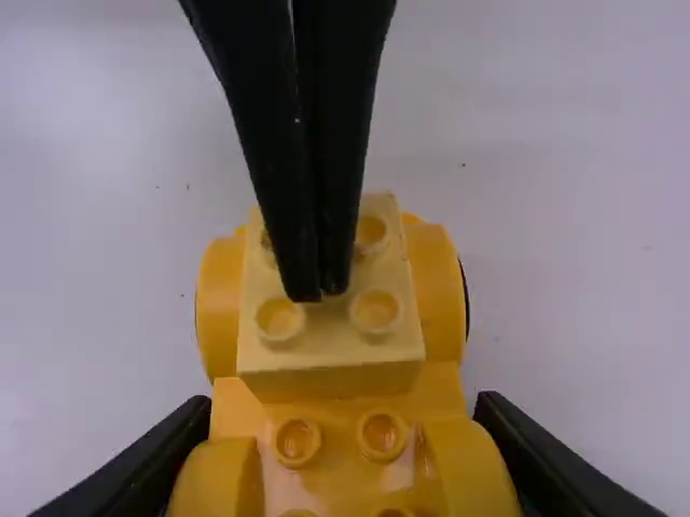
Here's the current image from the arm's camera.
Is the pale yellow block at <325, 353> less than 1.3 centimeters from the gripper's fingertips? No
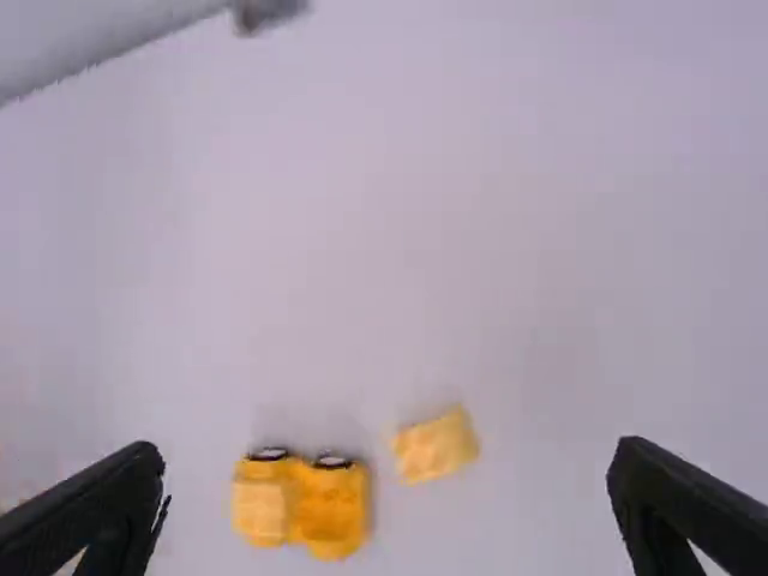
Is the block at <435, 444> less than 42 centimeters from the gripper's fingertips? Yes
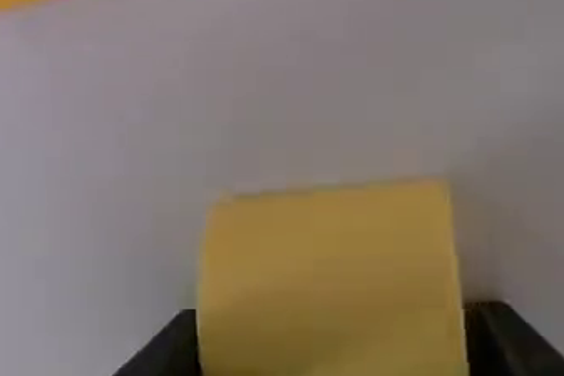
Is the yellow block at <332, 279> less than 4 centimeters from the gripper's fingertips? Yes
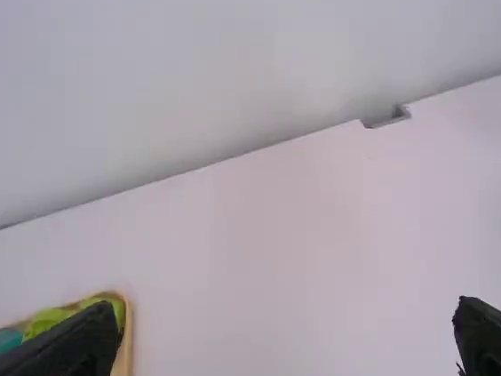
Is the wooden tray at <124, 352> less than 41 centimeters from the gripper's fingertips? Yes
